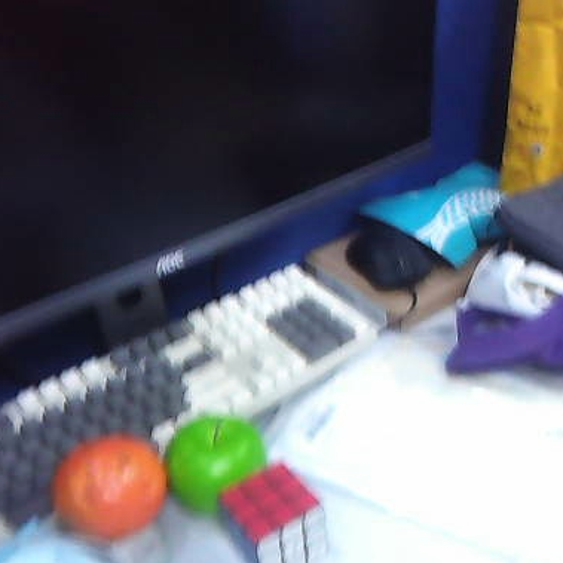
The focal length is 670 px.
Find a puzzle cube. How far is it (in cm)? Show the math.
Location: (274, 516)
Edges: (237, 545), (317, 500)
Size in pixels = √((317 - 237)² + (545 - 500)²) = 92 px
Actual size ≈ 6.8 cm
Depth = focal length · actual size / size in pixels = 670 · 6.8 / 92 = 49.5 cm
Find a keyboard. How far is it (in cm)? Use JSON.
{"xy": [266, 340], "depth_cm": 65.7}
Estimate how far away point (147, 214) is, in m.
0.49
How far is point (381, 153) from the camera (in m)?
0.63
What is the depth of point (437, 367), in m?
0.66
